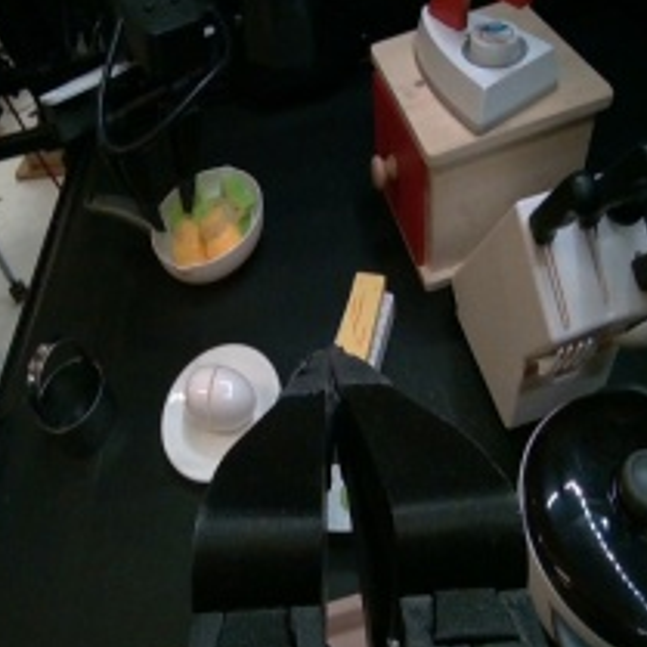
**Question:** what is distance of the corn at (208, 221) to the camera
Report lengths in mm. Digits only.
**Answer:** 451

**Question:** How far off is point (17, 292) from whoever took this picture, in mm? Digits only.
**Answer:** 1311

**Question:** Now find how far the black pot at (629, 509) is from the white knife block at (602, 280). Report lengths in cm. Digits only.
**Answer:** 8.8

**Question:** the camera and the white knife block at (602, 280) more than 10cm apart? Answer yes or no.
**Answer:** Yes

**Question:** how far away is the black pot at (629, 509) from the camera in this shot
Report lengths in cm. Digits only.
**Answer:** 23.5

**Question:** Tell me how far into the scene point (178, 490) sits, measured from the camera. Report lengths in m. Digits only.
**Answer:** 0.348

